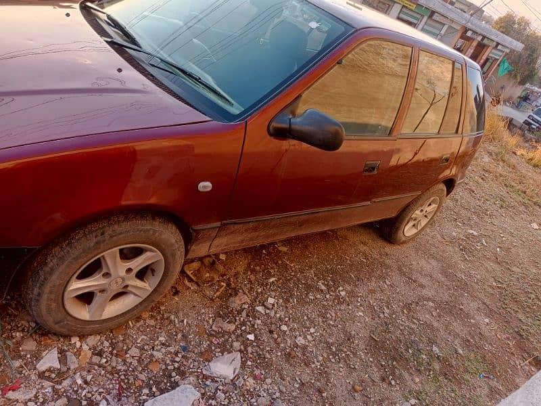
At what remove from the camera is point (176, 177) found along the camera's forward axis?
5.84 ft

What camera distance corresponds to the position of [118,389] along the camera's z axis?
6.29 ft

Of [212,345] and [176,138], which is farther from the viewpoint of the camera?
[212,345]

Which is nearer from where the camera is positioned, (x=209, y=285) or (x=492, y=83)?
(x=209, y=285)

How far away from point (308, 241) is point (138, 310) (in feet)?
5.68

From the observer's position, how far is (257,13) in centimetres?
239

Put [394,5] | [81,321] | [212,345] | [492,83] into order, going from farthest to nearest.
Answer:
[492,83]
[394,5]
[212,345]
[81,321]

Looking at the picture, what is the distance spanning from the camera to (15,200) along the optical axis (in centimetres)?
145

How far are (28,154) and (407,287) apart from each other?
10.4 ft

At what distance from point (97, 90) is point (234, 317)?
61.7 inches

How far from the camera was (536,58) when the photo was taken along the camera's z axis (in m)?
33.0

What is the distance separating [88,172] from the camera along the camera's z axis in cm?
155

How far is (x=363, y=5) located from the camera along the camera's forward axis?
10.8ft

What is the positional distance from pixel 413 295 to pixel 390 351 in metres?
0.83

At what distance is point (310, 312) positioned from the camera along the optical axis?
2828 millimetres

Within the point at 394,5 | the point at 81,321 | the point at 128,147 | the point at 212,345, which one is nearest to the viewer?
the point at 128,147

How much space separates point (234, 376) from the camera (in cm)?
220

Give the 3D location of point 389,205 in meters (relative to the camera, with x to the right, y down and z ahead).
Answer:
(1.01, 0.02, 3.33)

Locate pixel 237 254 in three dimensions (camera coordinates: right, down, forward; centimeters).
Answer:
(-25, 40, 302)

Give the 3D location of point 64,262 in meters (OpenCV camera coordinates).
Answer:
(-0.88, 0.26, 1.69)

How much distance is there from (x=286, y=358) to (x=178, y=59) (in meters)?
1.90

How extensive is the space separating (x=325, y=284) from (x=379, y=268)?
2.47 feet

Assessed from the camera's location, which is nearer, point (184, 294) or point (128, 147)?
point (128, 147)
